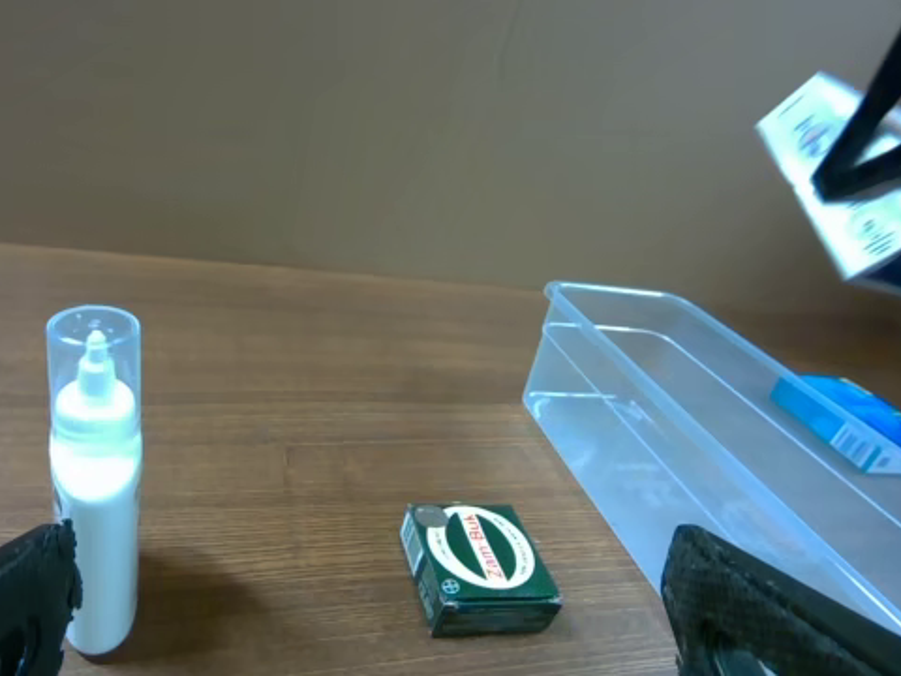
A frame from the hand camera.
The physical width of the green box near column 479, row 573 comes out to 2.6 in.
A straight line from the green box near column 479, row 573 to the bottle near column 96, row 444 would be 7.3 in long.
